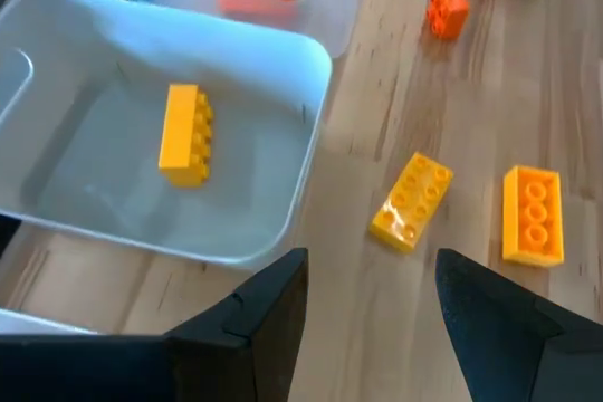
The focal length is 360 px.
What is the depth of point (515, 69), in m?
0.314
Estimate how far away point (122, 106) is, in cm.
27.6
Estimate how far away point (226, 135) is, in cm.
27.0
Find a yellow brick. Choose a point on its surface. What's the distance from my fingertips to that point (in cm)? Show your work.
Where the fingertips would meet: pixel (379, 267), depth: about 11.0 cm
Yellow brick: pixel (185, 133), depth: about 23.8 cm
Forward = object depth - fingertip depth = 23.8 - 11.0 = 12.8 cm
Right of the fingertips: about -11.6 cm
Down from the fingertips: about -6.6 cm
Total distance = sqrt(forward^2 + right^2 + down^2) = sqrt(12.8^2 + (-11.6)^2 + (-6.6)^2) = 18.5 cm
